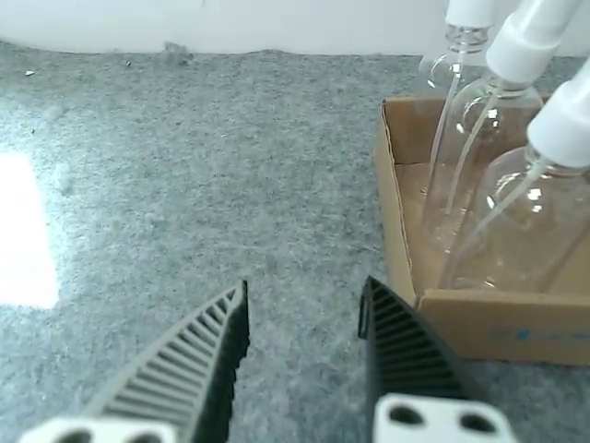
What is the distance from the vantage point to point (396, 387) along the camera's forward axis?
86mm

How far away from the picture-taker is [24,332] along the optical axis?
23.0 cm

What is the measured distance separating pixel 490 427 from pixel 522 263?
109 mm

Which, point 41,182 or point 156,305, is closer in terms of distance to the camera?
point 156,305

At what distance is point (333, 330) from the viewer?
219 millimetres

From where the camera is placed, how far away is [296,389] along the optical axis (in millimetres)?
199

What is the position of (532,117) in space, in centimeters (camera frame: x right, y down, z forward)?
(10.6, -4.7, 18.6)

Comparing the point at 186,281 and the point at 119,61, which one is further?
the point at 119,61

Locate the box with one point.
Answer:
[498, 323]

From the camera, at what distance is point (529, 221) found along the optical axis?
15.2 centimetres

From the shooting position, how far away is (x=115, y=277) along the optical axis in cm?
25.2

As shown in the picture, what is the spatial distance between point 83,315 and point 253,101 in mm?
231

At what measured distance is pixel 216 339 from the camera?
99mm

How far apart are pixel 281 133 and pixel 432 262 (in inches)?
6.52

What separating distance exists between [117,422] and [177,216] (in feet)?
0.73

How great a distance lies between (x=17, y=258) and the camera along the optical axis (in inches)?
10.49

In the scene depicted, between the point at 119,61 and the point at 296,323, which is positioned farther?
the point at 119,61

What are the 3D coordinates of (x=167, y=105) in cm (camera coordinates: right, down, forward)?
(-11.6, -10.9, 38.4)
